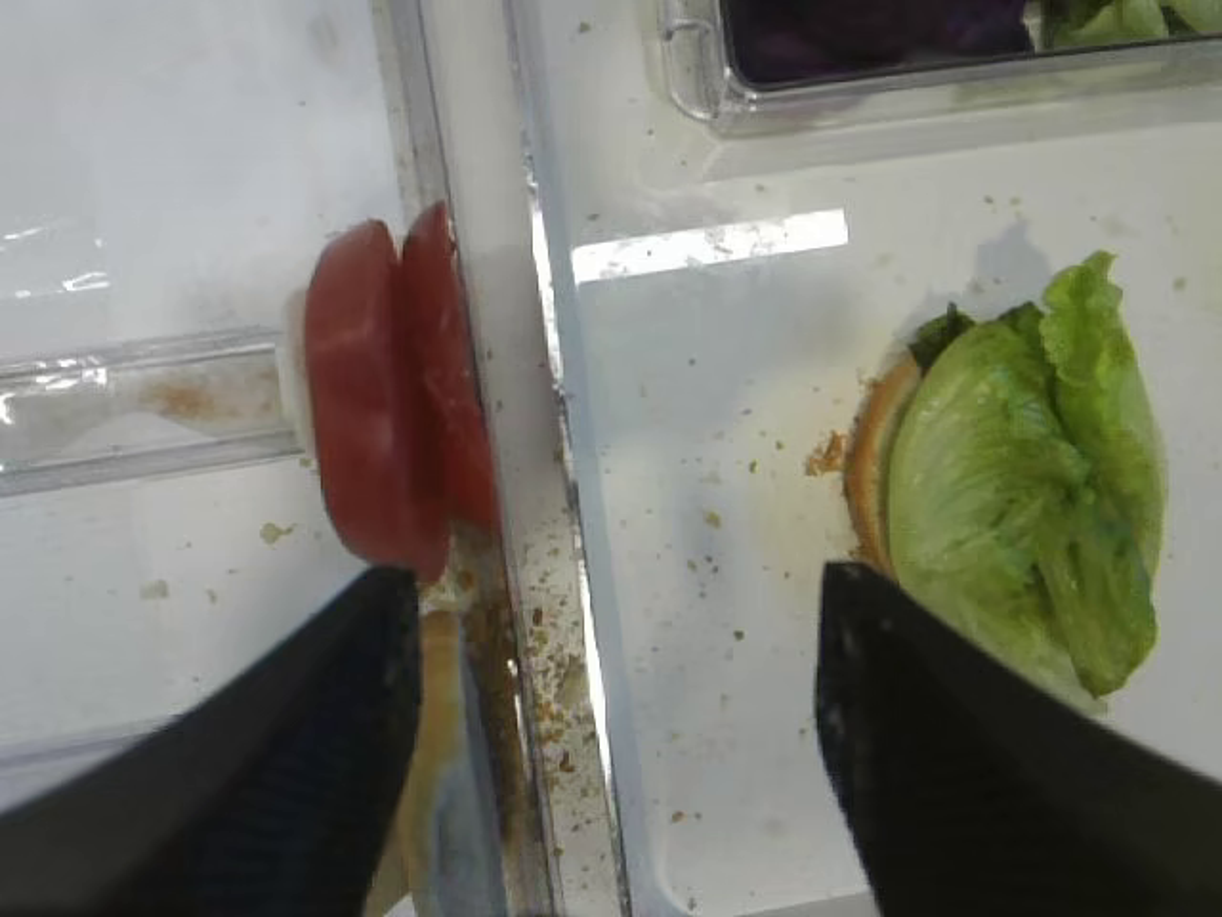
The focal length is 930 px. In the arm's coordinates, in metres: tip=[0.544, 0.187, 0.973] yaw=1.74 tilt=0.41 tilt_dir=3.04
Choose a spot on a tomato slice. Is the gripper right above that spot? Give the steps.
Tomato slice: at (430, 281)
Where the gripper would land: (555, 521)
Offset right in the image ≈ -0.030 m
Offset up in the image ≈ 0.058 m
Image right, in the arm's axes = (cos(yaw), sin(yaw)) = (cos(1.74), sin(1.74)) = (-0.168, 0.986)
Image up, in the arm's axes = (-sin(yaw), cos(yaw)) = (-0.986, -0.168)
Move = offset right * image right + offset up * image up = -0.030 * (-0.168, 0.986) + 0.058 * (-0.986, -0.168) = (-0.052, -0.039) m
Goal = tip + move = (0.544, 0.187) + (-0.052, -0.039) = (0.492, 0.148) m
Distance to move = sqrt((-0.052)^2 + (-0.039)^2) = 0.065 m
Lined up (within 0.02 m)? 0.065 >= 0.02, so no
